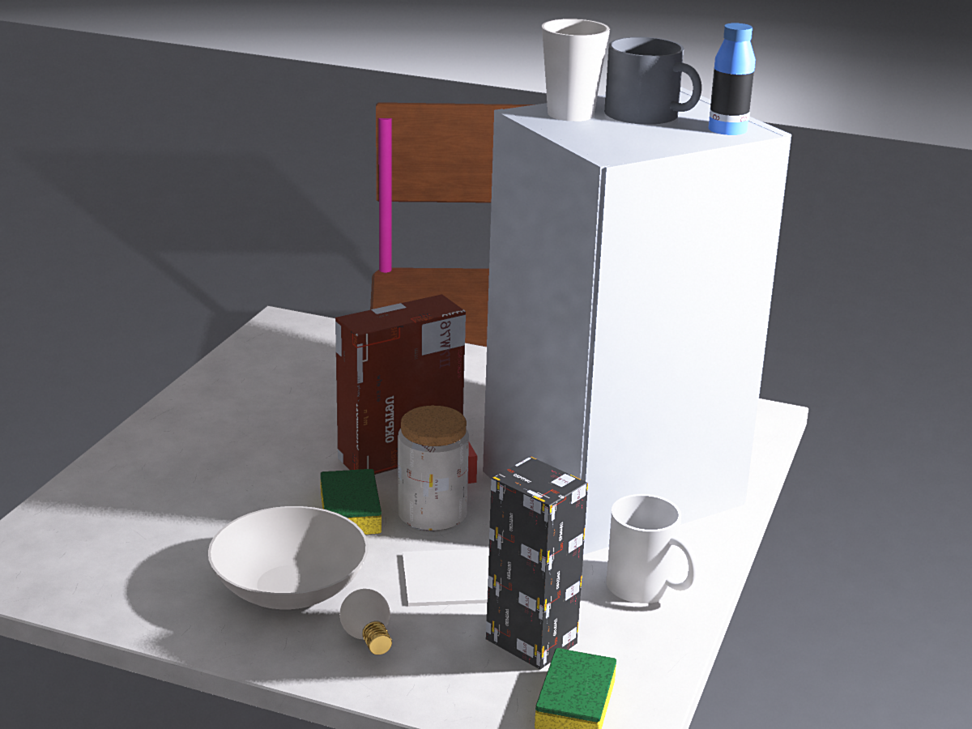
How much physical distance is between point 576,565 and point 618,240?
35.0cm

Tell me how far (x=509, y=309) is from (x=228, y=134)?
4.168 metres

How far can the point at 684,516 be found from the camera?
1.865 meters

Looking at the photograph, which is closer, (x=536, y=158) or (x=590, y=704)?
(x=590, y=704)

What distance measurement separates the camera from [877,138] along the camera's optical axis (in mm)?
5952

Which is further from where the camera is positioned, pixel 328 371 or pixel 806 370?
pixel 806 370

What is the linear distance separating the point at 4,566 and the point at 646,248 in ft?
2.686

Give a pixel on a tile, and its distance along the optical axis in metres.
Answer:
(446, 577), 1.743 metres

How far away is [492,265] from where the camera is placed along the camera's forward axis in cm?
183.1

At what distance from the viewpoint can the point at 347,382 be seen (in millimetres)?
1905

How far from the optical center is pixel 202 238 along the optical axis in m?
4.828

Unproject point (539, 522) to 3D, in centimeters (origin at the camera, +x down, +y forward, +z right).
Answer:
(16.0, 152.9, 5.4)

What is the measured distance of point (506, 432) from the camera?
1.888m

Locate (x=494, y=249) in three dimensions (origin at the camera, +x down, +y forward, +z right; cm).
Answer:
(-13.8, 182.0, 1.0)

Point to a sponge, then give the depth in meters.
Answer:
[575,691], 1.526 meters

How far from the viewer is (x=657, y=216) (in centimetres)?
164.6

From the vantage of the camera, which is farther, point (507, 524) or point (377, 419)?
point (377, 419)

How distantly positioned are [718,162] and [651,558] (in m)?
0.444

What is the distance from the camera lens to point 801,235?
5.001 metres
